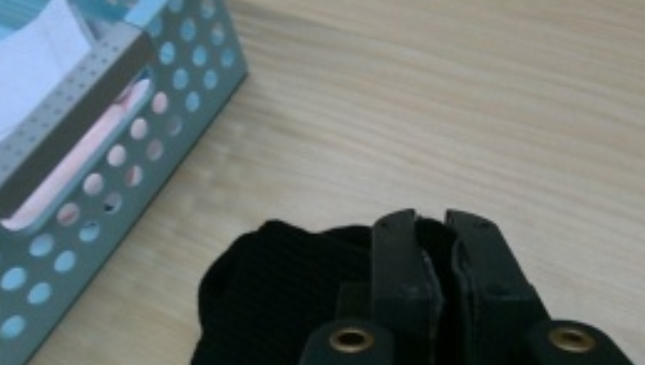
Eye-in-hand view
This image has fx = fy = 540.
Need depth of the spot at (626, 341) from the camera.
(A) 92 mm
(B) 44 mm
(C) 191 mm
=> C
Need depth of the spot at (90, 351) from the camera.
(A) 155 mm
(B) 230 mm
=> B
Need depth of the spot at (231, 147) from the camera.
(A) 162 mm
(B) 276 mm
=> B
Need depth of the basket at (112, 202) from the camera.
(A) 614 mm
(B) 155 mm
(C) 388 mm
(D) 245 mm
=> D
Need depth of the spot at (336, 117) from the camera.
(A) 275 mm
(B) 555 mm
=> A
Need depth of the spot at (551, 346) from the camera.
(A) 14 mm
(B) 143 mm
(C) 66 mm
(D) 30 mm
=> C
